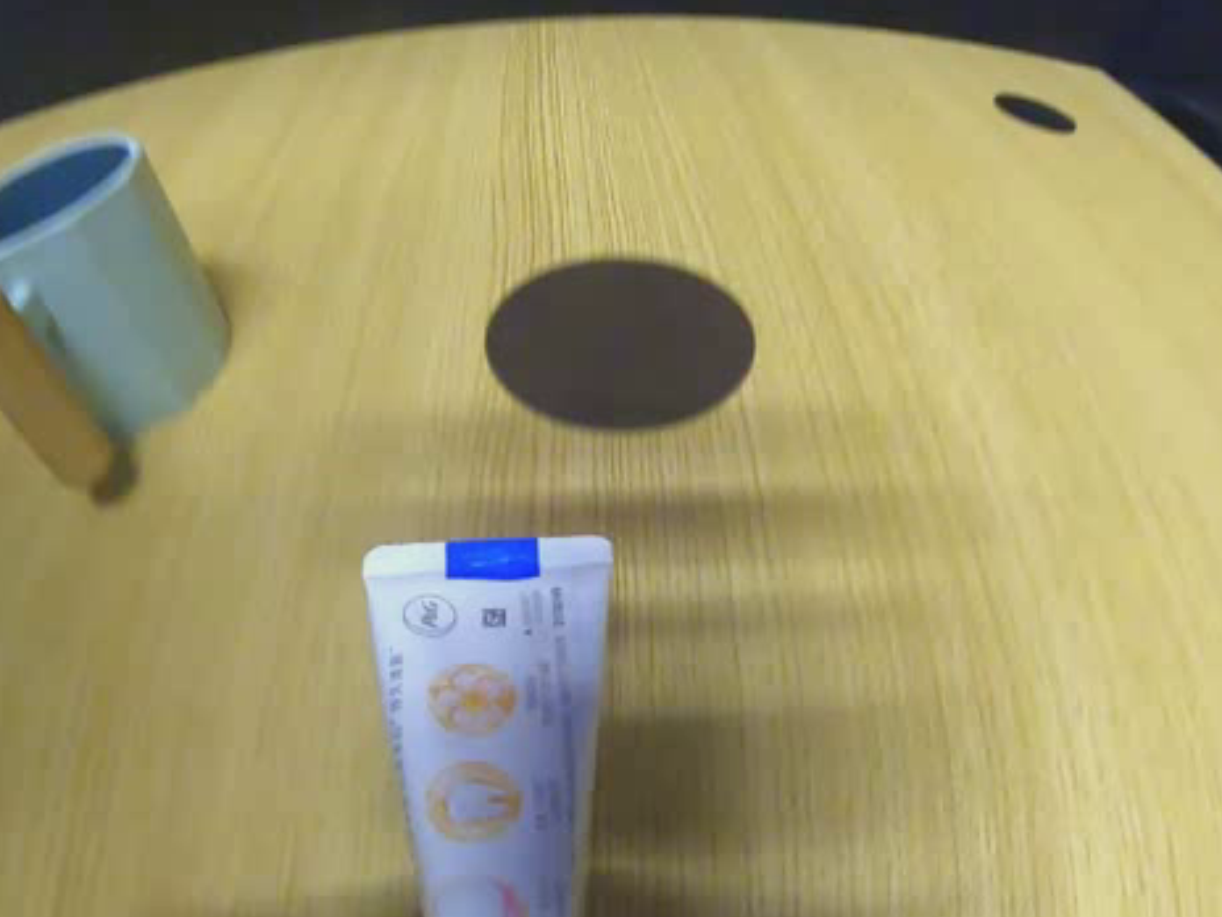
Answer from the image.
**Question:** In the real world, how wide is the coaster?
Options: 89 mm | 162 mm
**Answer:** 89 mm

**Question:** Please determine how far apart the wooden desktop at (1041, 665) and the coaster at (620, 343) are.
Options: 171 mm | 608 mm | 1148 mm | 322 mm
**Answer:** 171 mm

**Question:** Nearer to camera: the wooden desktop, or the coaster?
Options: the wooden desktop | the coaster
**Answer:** the wooden desktop

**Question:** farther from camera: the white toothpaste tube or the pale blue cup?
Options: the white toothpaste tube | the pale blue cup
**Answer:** the pale blue cup

